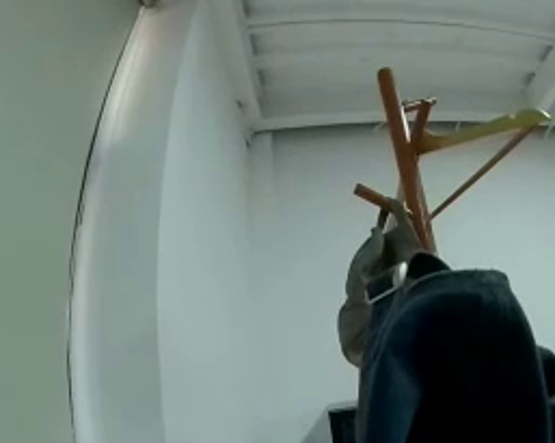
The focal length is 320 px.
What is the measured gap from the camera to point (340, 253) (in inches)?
71.61

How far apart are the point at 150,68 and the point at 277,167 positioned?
3.744 ft

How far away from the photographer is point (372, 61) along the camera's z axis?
6.274 ft

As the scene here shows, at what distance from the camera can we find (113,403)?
65.6cm

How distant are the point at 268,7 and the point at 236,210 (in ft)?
3.503

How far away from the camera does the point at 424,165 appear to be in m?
1.986

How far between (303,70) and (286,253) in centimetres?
113.0

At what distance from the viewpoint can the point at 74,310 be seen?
2.491ft

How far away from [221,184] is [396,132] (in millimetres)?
1015

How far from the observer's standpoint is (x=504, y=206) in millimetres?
1760

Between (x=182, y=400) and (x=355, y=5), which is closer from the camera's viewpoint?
(x=182, y=400)

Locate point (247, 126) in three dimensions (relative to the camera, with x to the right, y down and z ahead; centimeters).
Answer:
(-20.1, -60.6, 215.8)

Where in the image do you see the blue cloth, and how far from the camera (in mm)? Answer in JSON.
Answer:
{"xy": [432, 409], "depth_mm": 90}

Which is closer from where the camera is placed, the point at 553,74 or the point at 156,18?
the point at 156,18

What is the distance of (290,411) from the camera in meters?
1.480

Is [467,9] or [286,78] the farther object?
[286,78]

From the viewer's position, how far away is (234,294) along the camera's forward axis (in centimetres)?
137.5

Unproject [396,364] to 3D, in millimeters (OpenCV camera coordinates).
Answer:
(37, 46, 93)
